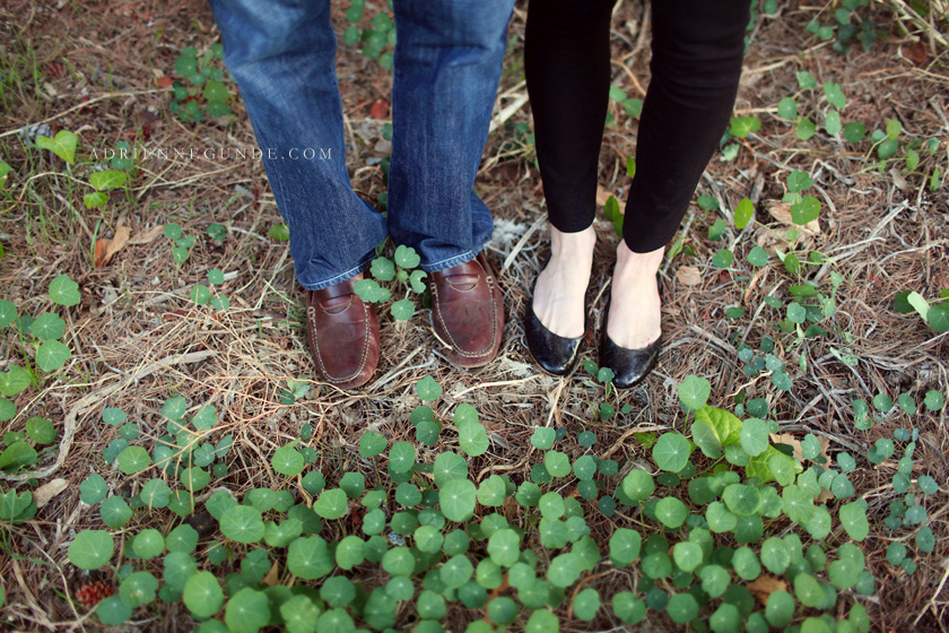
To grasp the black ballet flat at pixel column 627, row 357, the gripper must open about 8.3 centimetres.
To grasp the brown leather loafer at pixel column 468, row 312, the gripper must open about 10.5 centimetres.
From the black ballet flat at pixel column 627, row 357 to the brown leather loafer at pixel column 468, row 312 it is 23.7 centimetres.
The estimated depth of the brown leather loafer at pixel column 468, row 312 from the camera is 100.7 centimetres.
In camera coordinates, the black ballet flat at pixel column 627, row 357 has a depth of 98.7 centimetres.
